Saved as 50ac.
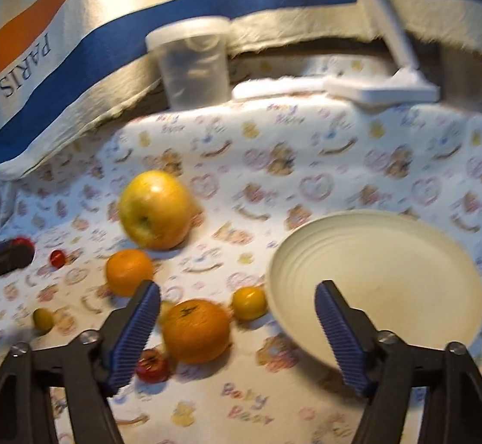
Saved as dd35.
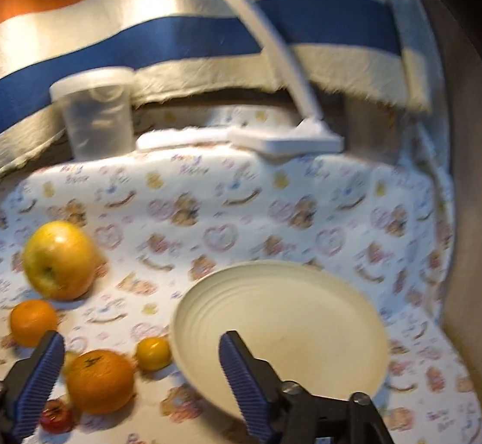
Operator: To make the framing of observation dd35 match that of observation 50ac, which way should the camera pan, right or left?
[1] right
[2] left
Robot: [2] left
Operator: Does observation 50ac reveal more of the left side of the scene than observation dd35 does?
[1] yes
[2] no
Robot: [1] yes
